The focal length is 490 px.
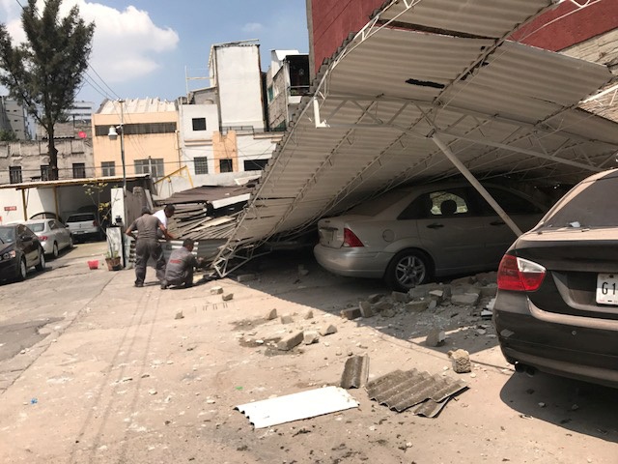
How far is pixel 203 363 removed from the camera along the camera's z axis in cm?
502

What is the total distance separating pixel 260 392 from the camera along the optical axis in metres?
4.16

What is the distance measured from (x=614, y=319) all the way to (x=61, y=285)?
37.6 feet

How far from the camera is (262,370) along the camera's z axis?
15.3 ft

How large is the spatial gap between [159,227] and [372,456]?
812cm

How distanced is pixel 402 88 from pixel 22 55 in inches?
1488

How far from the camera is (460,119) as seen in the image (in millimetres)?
5602

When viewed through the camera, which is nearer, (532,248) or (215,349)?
(532,248)

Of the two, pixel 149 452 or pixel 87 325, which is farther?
pixel 87 325

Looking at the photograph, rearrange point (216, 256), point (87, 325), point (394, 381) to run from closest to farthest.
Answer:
1. point (394, 381)
2. point (87, 325)
3. point (216, 256)

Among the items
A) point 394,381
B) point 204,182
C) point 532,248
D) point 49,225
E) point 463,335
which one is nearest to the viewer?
point 532,248

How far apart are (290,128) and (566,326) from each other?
3635mm

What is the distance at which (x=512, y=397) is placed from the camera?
3.58 m

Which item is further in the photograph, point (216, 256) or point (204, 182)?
point (204, 182)

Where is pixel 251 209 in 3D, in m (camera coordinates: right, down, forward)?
(-0.89, -0.35, 7.63)

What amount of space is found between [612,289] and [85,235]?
82.5 feet

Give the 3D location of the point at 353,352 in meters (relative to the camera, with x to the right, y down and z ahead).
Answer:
(0.45, 1.20, 4.92)

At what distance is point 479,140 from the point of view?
18.7ft

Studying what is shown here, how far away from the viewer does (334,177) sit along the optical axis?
700 cm

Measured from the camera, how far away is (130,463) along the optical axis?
314cm

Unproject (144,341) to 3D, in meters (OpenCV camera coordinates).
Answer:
(-2.00, 1.33, 5.99)

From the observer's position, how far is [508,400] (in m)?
3.55

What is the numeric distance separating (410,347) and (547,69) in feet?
9.92
